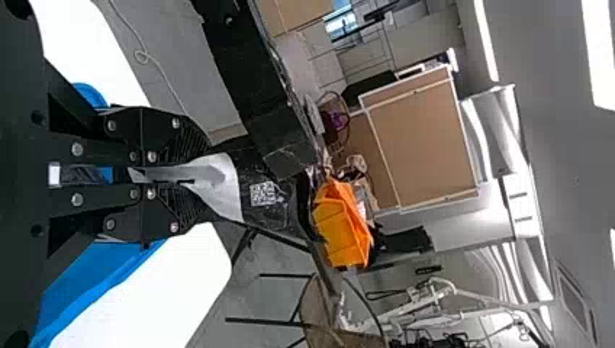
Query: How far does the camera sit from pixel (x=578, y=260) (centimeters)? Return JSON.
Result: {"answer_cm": 348.1}
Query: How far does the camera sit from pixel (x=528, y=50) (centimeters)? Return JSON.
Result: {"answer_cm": 313.9}
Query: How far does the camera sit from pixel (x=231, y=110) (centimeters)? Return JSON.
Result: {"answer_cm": 259.9}
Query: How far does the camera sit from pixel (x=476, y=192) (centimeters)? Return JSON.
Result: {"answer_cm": 328.9}
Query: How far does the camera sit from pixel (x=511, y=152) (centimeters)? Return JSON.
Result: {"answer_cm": 371.8}
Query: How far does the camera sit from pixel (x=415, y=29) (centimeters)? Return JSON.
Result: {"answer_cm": 512.5}
